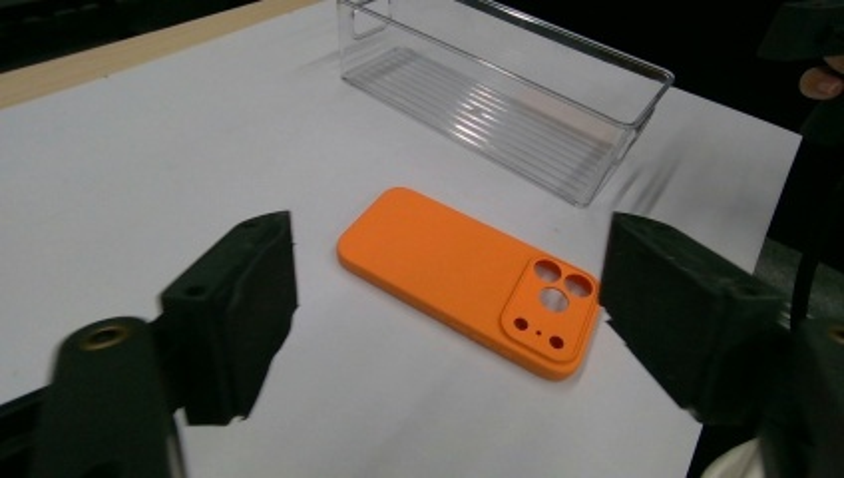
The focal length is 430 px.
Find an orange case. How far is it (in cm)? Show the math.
Pixel: (508, 293)
Edges: (357, 221), (590, 337)
Span in the image = √((590 - 357)² + (337 - 221)²) = 260 px
Physical span ≈ 15.2 cm
Distance = focal length × physical span / span in the image = 430 × 15.2 / 260 = 25.1 cm
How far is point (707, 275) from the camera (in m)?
0.073
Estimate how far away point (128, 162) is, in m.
0.304
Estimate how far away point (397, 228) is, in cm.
27.3
